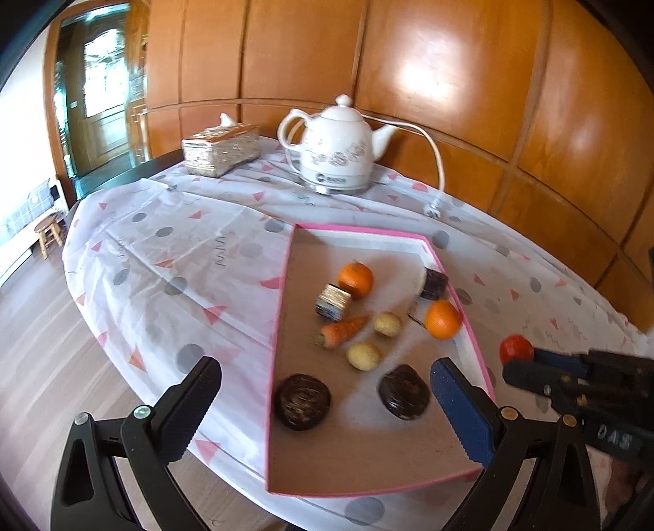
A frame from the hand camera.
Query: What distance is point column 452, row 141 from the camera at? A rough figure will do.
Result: 429 mm
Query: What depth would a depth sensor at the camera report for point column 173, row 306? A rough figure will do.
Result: 241 mm
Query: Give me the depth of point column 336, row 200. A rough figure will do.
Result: 431 mm
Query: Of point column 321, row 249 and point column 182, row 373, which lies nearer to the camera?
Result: Point column 182, row 373
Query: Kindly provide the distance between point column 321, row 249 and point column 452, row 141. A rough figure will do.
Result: 399 mm
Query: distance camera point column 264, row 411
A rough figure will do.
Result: 182 mm
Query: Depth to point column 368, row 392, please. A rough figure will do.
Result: 200 mm
